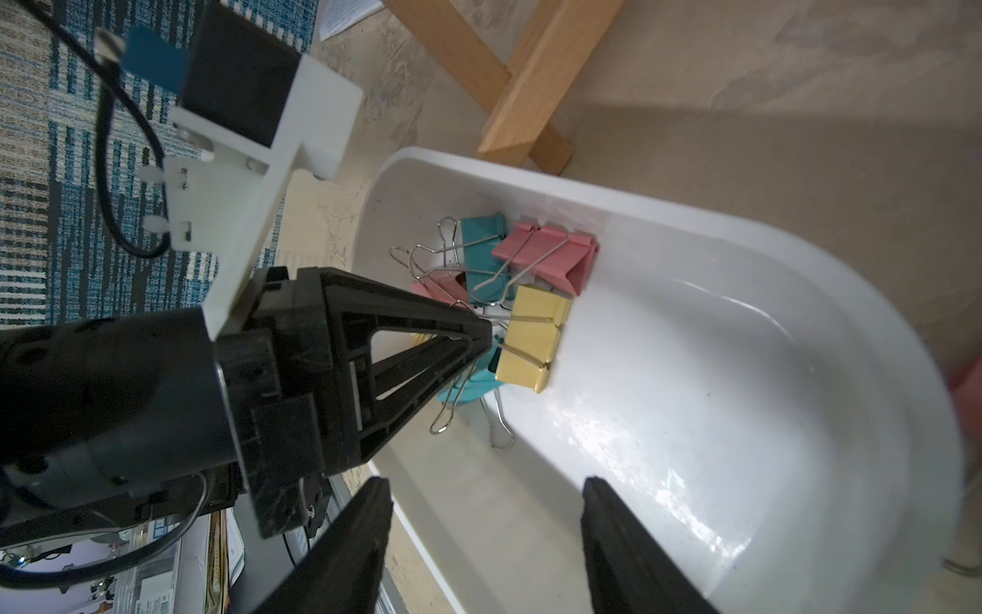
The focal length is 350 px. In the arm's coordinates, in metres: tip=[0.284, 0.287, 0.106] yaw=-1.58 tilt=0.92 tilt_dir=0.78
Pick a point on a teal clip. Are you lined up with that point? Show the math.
Teal clip: at (482, 231)
Spot straight below the gripper: (623, 440)
Error right in the image ≈ -0.071 m
Error up in the image ≈ 0.105 m
Image right, in the arm's axes = (cos(yaw), sin(yaw)) = (cos(-1.58), sin(-1.58)) = (-0.009, -1.000)
Image up, in the arm's axes = (-sin(yaw), cos(yaw)) = (1.000, -0.009)
Move = error right × image right + error up × image up = -0.071 × (-0.009, -1.000) + 0.105 × (1.000, -0.009) = (0.106, 0.070) m
Target = tip + move = (0.284, 0.287) + (0.106, 0.070) = (0.390, 0.357) m
Distance to move = √(0.106² + 0.070²) = 0.127 m
Lined up (within 0.02 m)? 0.127 ≥ 0.02, so no
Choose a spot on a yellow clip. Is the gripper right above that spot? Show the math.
Yellow clip: at (533, 337)
Spot straight below the gripper: (623, 440)
Error right in the image ≈ -0.039 m
Error up in the image ≈ 0.045 m
Image right, in the arm's axes = (cos(yaw), sin(yaw)) = (cos(-1.58), sin(-1.58)) = (-0.009, -1.000)
Image up, in the arm's axes = (-sin(yaw), cos(yaw)) = (1.000, -0.009)
Move = error right × image right + error up × image up = -0.039 × (-0.009, -1.000) + 0.045 × (1.000, -0.009) = (0.045, 0.039) m
Target = tip + move = (0.284, 0.287) + (0.045, 0.039) = (0.329, 0.326) m
Distance to move = √(0.045² + 0.039²) = 0.060 m
Lined up (within 0.02 m)? 0.060 ≥ 0.02, so no
